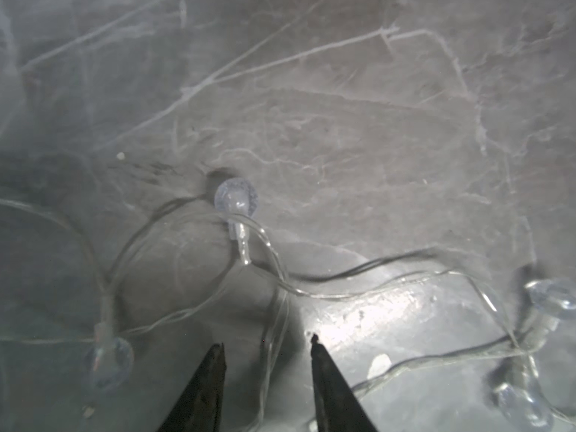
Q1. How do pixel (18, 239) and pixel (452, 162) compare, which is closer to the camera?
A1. pixel (18, 239)

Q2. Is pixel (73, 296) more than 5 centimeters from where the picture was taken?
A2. yes

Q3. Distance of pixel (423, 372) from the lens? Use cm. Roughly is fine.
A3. 11

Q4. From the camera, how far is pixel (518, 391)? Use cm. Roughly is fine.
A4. 12

